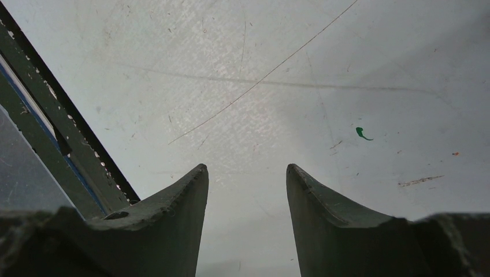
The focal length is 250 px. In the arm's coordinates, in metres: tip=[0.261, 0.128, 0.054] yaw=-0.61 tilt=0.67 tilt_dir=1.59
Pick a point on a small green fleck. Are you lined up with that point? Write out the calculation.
Small green fleck: pixel (359, 129)
Going straight down, the gripper lands at: (274, 140)
Gap right in the picture ≈ 0.059 m
Gap up in the picture ≈ 0.017 m
Picture right, in the arm's axes = (cos(yaw), sin(yaw)) = (cos(-0.61), sin(-0.61)) = (0.820, -0.573)
Picture up, in the arm's axes = (-sin(yaw), cos(yaw)) = (0.573, 0.820)
Move = gap right × picture right + gap up × picture up = 0.059 × (0.820, -0.573) + 0.017 × (0.573, 0.820) = (0.058, -0.020) m
Target = tip + move = (0.261, 0.128) + (0.058, -0.020) = (0.319, 0.108) m
Distance to move = √(0.058² + (-0.020)²) = 0.061 m
Lined up (within 0.02 m)? 0.061 ≥ 0.02, so no
